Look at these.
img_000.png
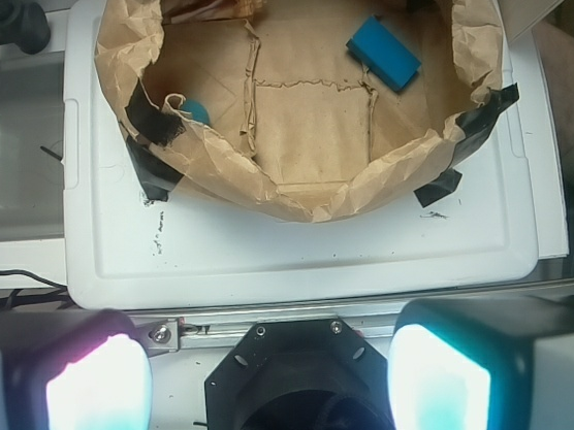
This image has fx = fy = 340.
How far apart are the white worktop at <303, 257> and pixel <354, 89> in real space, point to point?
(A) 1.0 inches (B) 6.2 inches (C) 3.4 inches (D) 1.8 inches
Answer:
B
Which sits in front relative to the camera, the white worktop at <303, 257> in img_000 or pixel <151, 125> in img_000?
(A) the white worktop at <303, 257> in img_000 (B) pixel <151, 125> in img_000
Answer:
B
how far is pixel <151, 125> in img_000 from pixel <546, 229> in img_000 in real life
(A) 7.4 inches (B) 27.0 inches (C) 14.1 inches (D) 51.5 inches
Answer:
C
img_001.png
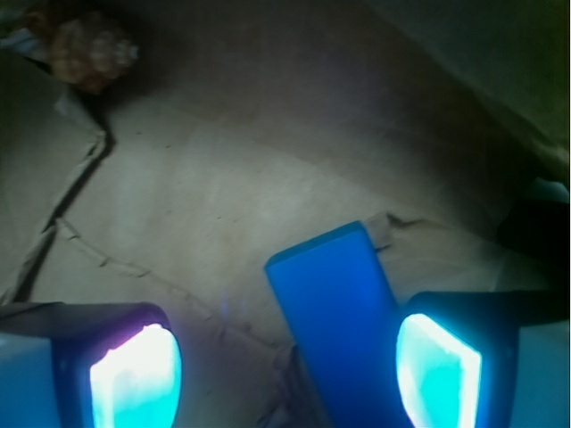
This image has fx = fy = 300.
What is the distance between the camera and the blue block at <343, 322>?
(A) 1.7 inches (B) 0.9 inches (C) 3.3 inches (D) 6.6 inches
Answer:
C
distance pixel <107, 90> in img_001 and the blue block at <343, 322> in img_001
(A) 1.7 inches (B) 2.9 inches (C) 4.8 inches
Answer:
C
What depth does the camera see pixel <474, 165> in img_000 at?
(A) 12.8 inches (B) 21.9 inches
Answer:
A
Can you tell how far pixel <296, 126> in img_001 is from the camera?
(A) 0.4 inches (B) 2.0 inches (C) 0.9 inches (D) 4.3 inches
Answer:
D
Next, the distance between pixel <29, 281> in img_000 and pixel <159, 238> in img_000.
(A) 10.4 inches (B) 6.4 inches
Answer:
B
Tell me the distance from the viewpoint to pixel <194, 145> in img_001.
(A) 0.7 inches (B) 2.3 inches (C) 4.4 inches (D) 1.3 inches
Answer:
C
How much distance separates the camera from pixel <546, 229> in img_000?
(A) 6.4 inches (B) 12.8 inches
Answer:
B
